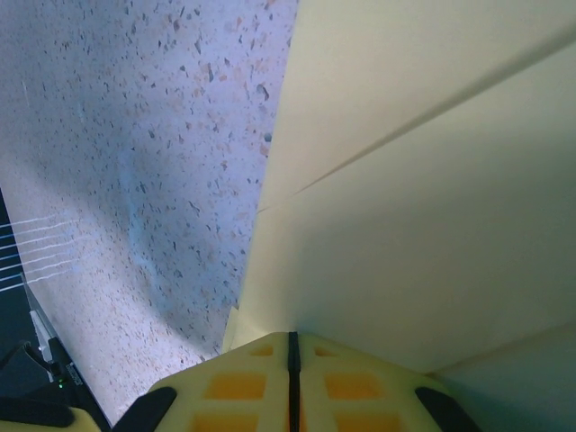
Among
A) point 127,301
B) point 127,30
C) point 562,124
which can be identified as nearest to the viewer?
point 562,124

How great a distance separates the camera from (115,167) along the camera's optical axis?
0.16 meters

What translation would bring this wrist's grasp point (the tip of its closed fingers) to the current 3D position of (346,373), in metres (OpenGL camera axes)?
(0.010, 0.004, 0.023)

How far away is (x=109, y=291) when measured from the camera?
22.2cm

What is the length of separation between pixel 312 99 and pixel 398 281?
0.132 ft

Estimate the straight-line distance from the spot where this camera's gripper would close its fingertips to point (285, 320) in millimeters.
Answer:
8

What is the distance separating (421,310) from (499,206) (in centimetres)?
2.4

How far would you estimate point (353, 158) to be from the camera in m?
0.07

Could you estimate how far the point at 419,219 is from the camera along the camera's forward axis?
6.2cm

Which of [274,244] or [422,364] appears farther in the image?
[274,244]

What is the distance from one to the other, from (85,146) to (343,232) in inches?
6.64

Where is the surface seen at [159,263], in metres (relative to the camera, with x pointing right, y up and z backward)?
(-0.056, -0.019, -0.151)

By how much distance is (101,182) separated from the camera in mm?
182

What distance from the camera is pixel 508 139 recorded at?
0.05m

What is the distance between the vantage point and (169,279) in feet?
0.48

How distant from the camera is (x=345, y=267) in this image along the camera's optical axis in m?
0.08

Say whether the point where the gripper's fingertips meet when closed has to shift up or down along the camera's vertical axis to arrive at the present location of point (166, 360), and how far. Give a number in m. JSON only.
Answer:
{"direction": "down", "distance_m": 0.035}

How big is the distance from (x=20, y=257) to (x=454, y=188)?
0.69m

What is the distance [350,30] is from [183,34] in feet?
0.19

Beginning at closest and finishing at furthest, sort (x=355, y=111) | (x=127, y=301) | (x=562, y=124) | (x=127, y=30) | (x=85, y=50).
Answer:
(x=562, y=124)
(x=355, y=111)
(x=127, y=30)
(x=85, y=50)
(x=127, y=301)

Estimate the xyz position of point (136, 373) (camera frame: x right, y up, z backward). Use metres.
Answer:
(-0.097, -0.098, -0.222)

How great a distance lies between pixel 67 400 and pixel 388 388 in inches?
17.56

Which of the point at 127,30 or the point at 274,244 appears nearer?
the point at 274,244

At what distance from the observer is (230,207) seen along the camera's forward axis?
0.336 ft

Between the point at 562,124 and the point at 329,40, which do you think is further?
the point at 329,40

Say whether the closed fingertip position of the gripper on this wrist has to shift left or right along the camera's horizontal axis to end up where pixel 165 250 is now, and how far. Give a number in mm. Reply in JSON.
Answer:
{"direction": "left", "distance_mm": 52}

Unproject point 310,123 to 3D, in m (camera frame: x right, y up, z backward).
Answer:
(0.004, 0.020, -0.074)
